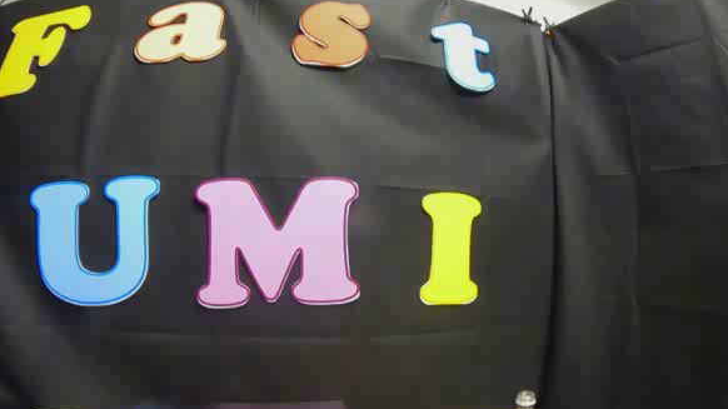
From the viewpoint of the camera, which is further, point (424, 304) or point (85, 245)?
point (424, 304)

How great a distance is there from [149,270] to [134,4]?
33.63 inches

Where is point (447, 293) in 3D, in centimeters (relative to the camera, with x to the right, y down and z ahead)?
(20.6, 25.0, 97.9)

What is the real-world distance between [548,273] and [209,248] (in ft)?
3.016

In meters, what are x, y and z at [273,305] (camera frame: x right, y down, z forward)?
(-0.200, 0.246, 0.850)

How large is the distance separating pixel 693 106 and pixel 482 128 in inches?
23.62

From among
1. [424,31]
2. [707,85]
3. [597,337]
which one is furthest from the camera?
[424,31]

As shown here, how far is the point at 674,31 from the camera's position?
30.57 inches

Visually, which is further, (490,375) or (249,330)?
(490,375)

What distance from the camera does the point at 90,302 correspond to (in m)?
0.729

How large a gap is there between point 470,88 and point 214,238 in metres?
0.844

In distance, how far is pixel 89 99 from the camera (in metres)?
0.812

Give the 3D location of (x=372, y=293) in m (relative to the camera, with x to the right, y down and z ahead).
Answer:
(0.018, 0.233, 0.922)

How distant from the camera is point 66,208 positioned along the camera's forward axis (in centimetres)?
75.4

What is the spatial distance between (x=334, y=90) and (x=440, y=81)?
1.034ft

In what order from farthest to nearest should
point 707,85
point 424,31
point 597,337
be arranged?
point 424,31, point 597,337, point 707,85

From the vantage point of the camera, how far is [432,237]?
3.283 ft

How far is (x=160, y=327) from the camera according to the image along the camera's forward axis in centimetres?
76.7

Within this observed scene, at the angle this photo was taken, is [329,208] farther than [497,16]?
No

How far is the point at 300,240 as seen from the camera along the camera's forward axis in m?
0.900

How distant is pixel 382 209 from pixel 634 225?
65.9 cm

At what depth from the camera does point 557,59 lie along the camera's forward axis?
1.244m

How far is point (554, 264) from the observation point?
1.105 meters
